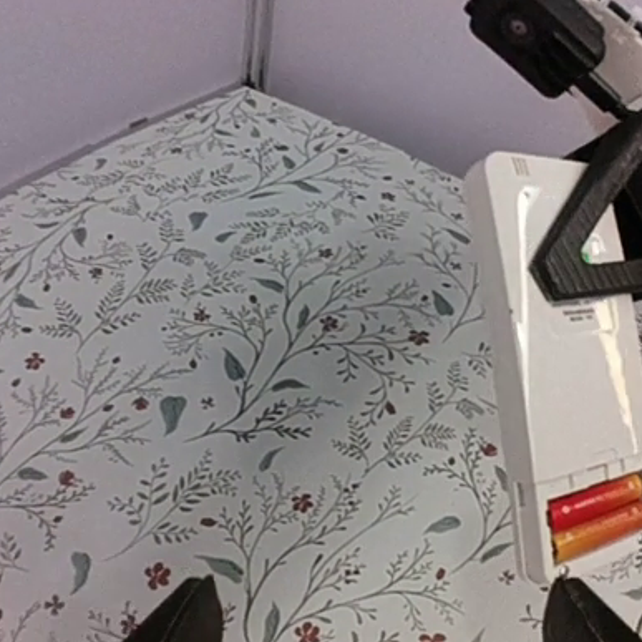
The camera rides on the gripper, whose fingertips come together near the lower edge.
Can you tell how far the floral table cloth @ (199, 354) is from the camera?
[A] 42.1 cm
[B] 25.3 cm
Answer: [A] 42.1 cm
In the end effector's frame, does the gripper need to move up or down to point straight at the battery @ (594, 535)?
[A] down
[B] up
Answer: [A] down
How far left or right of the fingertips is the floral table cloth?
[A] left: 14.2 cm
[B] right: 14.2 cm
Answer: [A] left: 14.2 cm
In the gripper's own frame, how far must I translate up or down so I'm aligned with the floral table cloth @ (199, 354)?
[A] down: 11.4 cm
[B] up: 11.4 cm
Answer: [A] down: 11.4 cm
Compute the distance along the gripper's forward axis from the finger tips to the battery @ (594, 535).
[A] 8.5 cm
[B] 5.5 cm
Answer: [B] 5.5 cm
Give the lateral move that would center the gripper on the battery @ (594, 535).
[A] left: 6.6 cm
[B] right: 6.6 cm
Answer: [B] right: 6.6 cm
